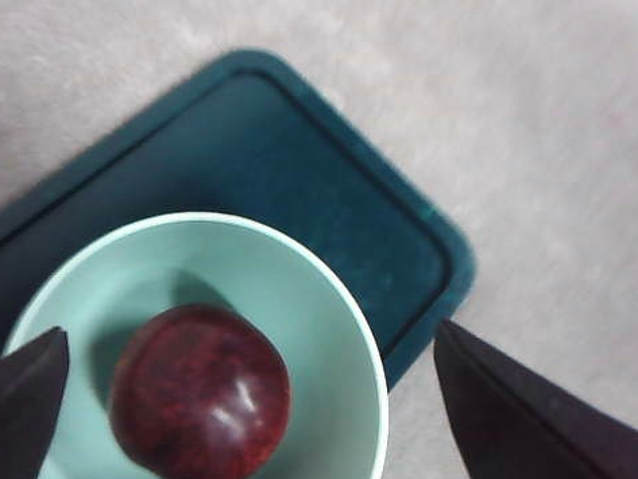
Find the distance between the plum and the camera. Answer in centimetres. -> 19.5 centimeters
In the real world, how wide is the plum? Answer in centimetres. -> 6.0 centimeters
